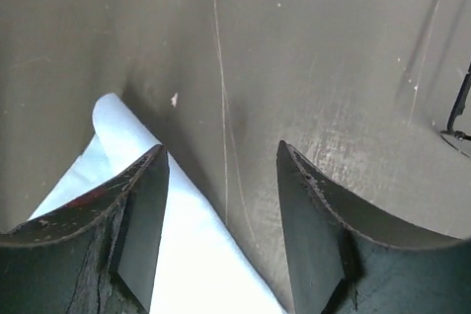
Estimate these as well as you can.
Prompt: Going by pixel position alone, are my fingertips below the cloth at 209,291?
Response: No.

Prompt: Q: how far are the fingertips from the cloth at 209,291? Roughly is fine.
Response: Around 10 centimetres to the cloth at 209,291.

